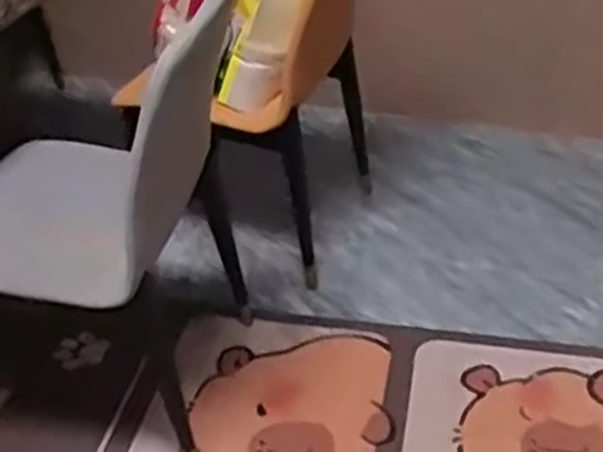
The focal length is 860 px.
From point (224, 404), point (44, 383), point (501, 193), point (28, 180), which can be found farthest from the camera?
point (501, 193)

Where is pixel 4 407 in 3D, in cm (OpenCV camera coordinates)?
(-64.3, 39.3, 189.6)

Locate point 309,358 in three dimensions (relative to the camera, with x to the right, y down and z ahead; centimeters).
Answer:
(1.9, 29.3, 190.8)

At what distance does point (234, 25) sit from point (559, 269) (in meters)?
0.95

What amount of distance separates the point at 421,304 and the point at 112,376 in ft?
2.44

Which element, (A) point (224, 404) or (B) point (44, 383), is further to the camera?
(B) point (44, 383)

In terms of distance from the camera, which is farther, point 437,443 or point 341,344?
point 341,344

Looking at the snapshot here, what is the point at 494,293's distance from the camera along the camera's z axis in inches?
79.60

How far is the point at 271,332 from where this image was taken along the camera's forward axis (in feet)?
6.47

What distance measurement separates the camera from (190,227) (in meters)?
2.31

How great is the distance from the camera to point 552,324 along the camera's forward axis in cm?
193.3

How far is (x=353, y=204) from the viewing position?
2324mm

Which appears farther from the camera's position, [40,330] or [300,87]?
[40,330]

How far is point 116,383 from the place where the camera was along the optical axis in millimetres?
2043

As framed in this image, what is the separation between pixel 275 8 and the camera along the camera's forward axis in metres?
1.70

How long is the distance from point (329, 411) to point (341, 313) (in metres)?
0.31

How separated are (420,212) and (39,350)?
3.324 ft

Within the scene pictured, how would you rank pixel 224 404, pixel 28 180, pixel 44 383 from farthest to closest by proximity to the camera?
pixel 44 383 → pixel 224 404 → pixel 28 180

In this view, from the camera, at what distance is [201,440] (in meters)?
1.72

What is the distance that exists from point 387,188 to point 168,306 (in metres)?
0.69

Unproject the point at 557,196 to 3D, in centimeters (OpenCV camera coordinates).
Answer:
(65.5, -7.6, 217.5)

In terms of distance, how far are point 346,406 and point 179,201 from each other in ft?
1.90

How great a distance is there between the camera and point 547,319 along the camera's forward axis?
194.1 cm
